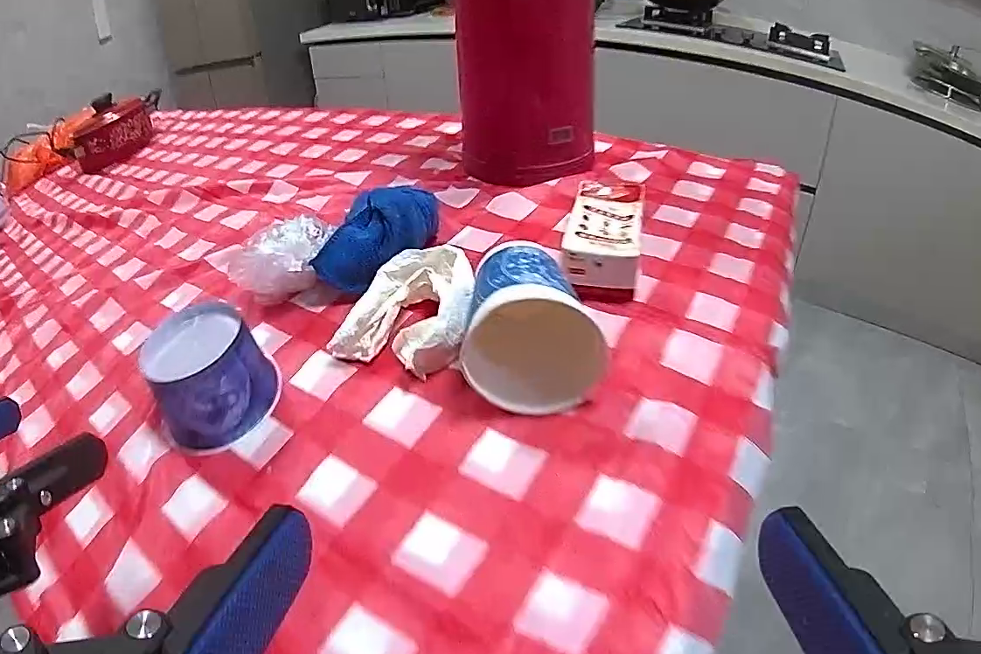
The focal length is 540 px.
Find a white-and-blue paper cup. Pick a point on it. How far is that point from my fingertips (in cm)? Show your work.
Where the fingertips would meet: pixel (537, 502), depth ≈ 12.9 cm
White-and-blue paper cup: pixel (535, 350), depth ≈ 25.8 cm
Forward = object depth − fingertip depth = 25.8 − 12.9 = 12.9 cm
Right of the fingertips ≈ 0.0 cm
Down from the fingertips ≈ -3.9 cm
Total distance = √(forward² + right² + down²) = √(12.9² + 0.0² + (-3.9)²) = 13.5 cm
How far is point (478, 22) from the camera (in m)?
0.385
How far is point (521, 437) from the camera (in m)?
0.267
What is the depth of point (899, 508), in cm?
111.3
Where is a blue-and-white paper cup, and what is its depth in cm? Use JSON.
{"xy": [214, 386], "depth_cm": 24.6}
